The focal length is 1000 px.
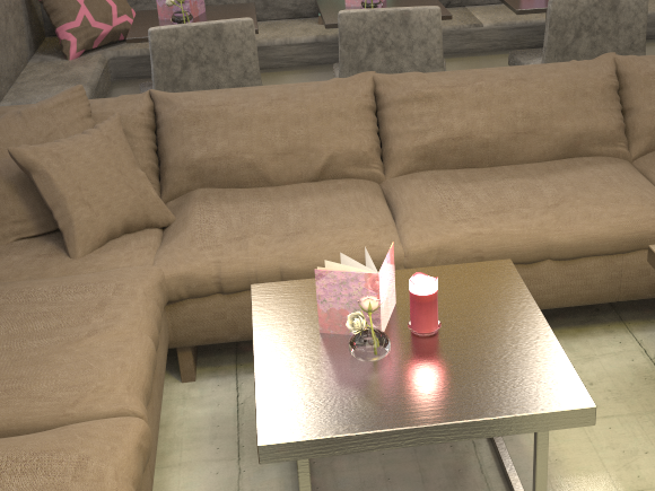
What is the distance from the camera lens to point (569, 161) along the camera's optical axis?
10.2 ft

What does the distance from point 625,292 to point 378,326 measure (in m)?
0.97

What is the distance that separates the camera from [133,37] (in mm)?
3862

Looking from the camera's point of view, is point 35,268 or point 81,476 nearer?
point 81,476

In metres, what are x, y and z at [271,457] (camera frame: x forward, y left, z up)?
(1.89, 0.10, -0.40)

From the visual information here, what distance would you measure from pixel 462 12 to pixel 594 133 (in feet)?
6.16

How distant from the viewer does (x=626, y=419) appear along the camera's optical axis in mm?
2547

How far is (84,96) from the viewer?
2966mm

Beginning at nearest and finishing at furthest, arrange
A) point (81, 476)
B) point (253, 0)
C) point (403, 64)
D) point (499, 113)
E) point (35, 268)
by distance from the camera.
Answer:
1. point (81, 476)
2. point (35, 268)
3. point (499, 113)
4. point (403, 64)
5. point (253, 0)

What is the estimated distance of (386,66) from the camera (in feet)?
12.1

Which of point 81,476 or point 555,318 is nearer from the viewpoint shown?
point 81,476

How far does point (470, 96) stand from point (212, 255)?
97 centimetres

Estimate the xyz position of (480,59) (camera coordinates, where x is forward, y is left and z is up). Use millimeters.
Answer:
(4752, -735, 894)

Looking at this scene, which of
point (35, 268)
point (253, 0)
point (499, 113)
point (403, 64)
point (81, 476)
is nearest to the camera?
point (81, 476)

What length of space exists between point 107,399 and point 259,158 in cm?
111

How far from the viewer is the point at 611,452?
95.7 inches

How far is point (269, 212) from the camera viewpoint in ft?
9.59

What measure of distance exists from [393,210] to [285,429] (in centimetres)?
116

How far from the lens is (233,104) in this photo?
3057 millimetres

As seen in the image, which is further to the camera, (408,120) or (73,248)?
(408,120)

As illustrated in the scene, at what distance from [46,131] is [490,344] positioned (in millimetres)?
1465

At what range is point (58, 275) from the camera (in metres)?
2.66

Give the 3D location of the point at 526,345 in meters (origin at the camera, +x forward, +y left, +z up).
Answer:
(2.13, -0.43, -0.22)
